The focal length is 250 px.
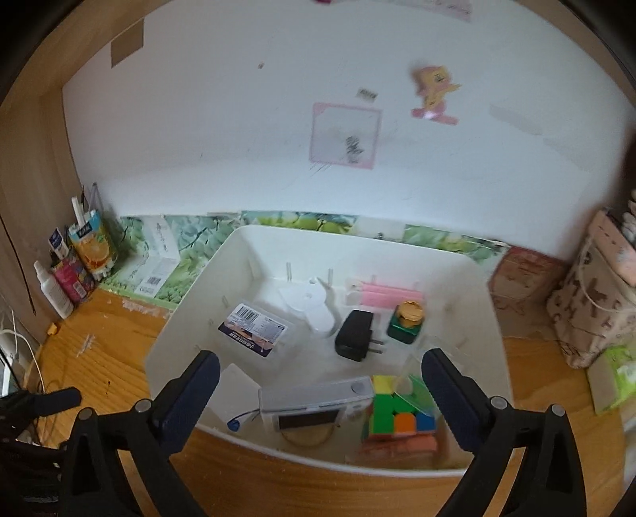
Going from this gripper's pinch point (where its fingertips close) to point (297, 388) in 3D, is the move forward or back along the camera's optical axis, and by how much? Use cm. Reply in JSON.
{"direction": "forward", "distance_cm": 4.3}

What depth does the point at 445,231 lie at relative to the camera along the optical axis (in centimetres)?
27.7

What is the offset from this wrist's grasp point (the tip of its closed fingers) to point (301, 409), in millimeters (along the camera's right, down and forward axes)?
(-16, 58, 34)

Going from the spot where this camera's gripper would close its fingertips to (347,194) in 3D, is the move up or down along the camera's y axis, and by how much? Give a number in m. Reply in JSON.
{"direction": "up", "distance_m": 0.138}

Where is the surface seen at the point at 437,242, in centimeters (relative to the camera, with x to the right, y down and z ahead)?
(14.9, -4.9, 28.9)

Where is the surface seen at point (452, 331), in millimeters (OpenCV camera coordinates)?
(172, 66, 288)

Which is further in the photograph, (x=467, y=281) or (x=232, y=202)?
(x=232, y=202)

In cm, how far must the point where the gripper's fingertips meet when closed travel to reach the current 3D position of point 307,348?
15.7

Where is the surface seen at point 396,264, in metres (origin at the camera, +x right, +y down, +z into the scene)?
(0.094, -0.020, 0.300)

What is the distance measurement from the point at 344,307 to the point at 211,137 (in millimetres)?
282

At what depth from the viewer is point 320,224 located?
1.018 ft

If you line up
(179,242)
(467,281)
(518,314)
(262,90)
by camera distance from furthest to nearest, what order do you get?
(179,242), (518,314), (467,281), (262,90)

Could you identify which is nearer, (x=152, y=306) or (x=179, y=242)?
(x=152, y=306)

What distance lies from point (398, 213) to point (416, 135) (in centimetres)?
10.1

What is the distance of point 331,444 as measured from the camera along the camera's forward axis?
0.198 m

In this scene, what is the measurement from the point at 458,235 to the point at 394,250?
9.0 cm

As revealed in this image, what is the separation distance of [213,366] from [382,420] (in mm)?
141

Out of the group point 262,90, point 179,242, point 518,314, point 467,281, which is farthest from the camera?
point 179,242

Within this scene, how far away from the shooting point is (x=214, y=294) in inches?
10.55

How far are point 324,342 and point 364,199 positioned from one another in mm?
176

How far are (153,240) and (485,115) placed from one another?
0.546 meters

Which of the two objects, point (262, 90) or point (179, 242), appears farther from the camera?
point (179, 242)

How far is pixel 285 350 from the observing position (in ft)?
0.810

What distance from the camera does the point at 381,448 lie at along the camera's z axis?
0.167 metres

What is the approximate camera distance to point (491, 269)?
0.302 meters

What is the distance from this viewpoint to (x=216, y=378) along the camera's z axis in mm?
95

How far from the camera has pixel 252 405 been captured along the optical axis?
7.86 inches
